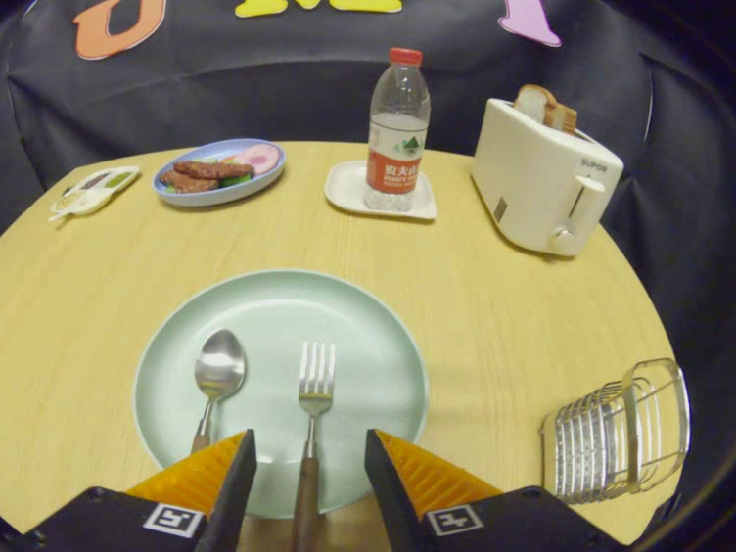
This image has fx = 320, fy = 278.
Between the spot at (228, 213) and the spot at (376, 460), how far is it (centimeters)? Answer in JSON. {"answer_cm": 36.0}
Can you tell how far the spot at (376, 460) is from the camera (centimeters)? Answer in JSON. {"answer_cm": 11.9}
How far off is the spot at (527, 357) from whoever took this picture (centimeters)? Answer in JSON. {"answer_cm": 24.9}
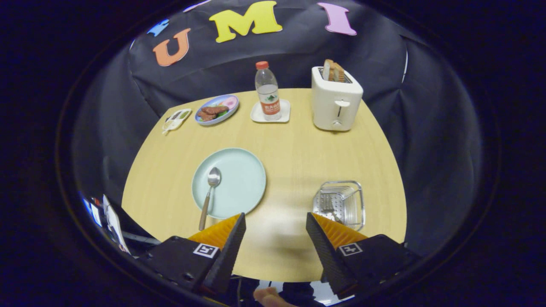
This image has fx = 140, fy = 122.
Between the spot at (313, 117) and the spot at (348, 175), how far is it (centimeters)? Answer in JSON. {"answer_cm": 25.4}
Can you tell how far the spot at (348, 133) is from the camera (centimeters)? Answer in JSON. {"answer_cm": 39.1}
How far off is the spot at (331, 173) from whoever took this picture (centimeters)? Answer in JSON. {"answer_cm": 32.4}
